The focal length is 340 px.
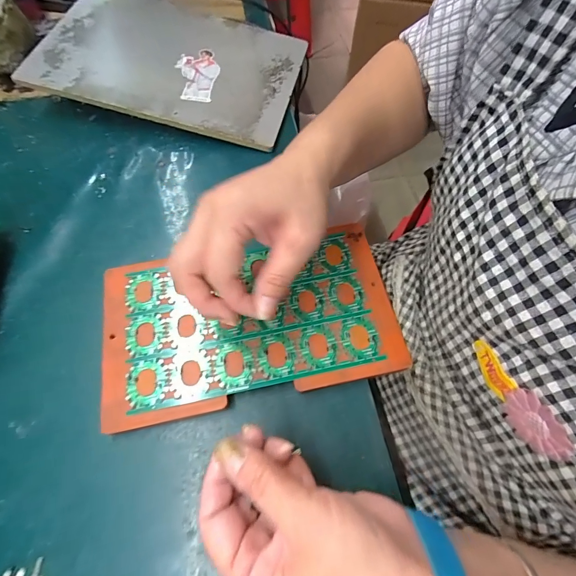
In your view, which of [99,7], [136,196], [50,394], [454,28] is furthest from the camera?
[99,7]

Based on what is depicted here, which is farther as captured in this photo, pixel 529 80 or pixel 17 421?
pixel 17 421

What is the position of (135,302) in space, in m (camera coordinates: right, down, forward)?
(-0.132, 0.012, 0.297)

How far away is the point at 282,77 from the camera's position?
0.426 meters

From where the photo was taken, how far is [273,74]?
426mm

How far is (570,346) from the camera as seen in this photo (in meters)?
0.169

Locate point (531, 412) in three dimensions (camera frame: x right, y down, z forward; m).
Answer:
(0.137, 0.070, 0.199)

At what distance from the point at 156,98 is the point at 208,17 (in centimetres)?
18.0

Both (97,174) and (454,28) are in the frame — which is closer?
(454,28)

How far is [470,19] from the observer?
0.821 feet

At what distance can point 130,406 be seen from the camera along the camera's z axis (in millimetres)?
262

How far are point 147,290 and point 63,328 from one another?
82 millimetres

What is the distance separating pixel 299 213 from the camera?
20.7 cm

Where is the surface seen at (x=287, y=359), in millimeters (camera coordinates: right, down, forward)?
(-1, 56, 274)

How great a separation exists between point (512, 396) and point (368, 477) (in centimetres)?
11.2

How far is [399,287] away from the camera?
365mm

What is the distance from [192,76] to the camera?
40.7 centimetres

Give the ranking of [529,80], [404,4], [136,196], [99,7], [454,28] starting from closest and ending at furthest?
[529,80]
[454,28]
[136,196]
[99,7]
[404,4]

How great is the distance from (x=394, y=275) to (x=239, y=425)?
22.0 centimetres

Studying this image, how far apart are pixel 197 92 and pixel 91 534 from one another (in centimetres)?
43.0

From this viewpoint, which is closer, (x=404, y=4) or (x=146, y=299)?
(x=146, y=299)

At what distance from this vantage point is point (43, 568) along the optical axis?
0.235m

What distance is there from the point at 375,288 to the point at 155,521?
24.1cm
